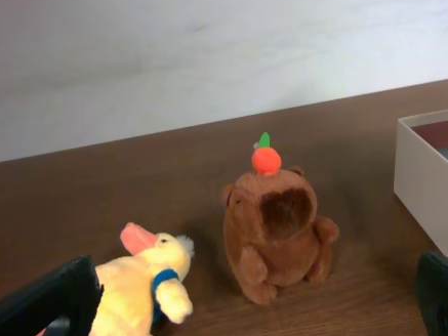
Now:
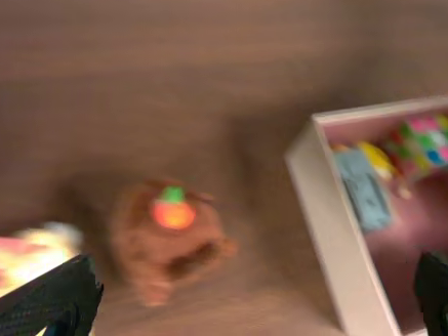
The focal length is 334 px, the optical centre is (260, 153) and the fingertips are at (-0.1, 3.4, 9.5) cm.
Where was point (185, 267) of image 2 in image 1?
[280, 213]
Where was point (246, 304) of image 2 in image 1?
[368, 320]
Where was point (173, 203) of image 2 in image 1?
[263, 148]
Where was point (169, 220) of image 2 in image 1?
[260, 161]
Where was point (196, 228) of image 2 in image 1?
[283, 172]
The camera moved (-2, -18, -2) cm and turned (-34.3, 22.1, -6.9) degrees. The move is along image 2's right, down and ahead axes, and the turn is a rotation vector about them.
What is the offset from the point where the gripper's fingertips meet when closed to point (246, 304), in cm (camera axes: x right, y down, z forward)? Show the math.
Same point in image 1: (368, 320)
Lens distortion: small
Corrected for the turn = (368, 320) rotated by (34.3, -22.1, 6.9) degrees = (222, 106)
Disparity in y = 106 − 304 = -198 px
Pixels from centre = 106 − 153 = -47 px
Depth = (focal length × move down − pixels from centre × move ahead) / disparity = (334 × (-18) − (-47) × (-2)) / (-198) = (-6012 − 94) / (-198) = -6106 / (-198) = 30.8 cm
Right of the camera = (x − centre x) × depth / focal length = (246 − 260) × 30.8 / 334 = -1.3 cm
Down from the camera = (y − centre y) × depth / focal length = (304 − 153) × 30.8 / 334 = 13.9 cm
Offset = (right, down, depth) − fingertips = (-1.3, 13.9, 30.8) − (-0.1, 3.4, 9.5) = (-1.2, 10.5, 21.3) cm
Between the fingers? no
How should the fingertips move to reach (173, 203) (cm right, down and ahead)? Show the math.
Same point in image 1: (263, 148)
Lens distortion: small
Corrected for the turn = (263, 148) rotated by (34.3, -22.1, 6.9) degrees = (124, -105)
Disparity in y = -105 − 203 = -308 px
Pixels from centre = -105 − 153 = -258 px
Depth = (focal length × move down − pixels from centre × move ahead) / disparity = (334 × (-18) − (-258) × (-2)) / (-308) = (-6012 − 516) / (-308) = -6528 / (-308) = 21.2 cm
Right of the camera = (x − centre x) × depth / focal length = (173 − 260) × 21.2 / 334 = -5.5 cm
Down from the camera = (y − centre y) × depth / focal length = (203 − 153) × 21.2 / 334 = 3.2 cm
Offset = (right, down, depth) − fingertips = (-5.5, 3.2, 21.2) − (-0.1, 3.4, 9.5) = (-5.4, -0.2, 11.7) cm
Between the fingers? no
